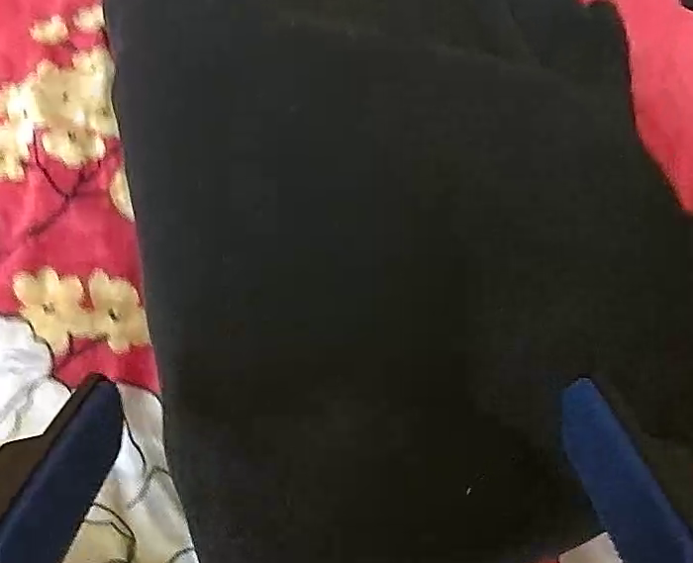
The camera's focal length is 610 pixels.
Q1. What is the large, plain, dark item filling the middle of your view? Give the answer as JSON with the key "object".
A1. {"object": "black cloth"}

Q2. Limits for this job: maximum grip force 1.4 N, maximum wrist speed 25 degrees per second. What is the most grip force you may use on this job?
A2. 1.4 N

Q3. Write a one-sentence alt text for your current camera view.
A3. A robot gripper reaches toward dark fabric laid on a colourful floral bedspread.

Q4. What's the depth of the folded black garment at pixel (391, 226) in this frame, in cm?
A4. around 15.0 centimetres

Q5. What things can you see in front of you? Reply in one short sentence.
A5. I can see a piece of black cloth, a patterned fabric beneath it, and my two blue gripper fingers.

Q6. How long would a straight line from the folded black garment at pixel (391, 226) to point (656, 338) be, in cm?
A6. around 7.7 centimetres

